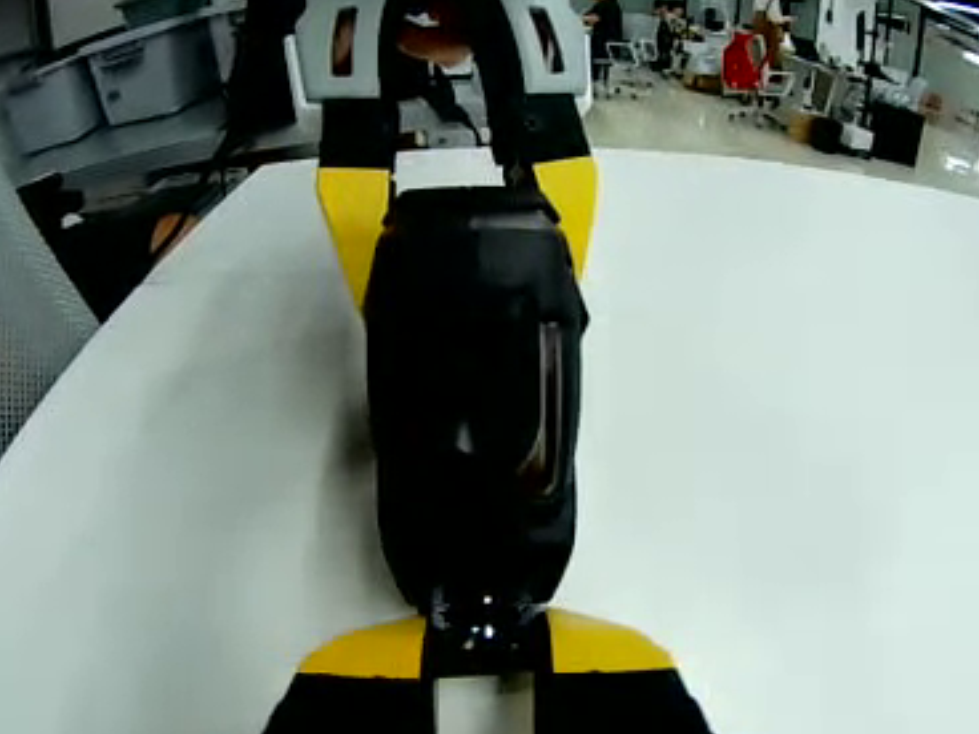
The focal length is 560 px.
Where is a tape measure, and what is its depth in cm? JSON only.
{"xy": [474, 386], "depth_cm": 10.7}
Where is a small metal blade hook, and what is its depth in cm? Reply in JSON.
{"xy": [474, 626], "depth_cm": 10.9}
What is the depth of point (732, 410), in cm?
19.4
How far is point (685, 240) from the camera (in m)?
0.317
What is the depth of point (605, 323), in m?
0.242
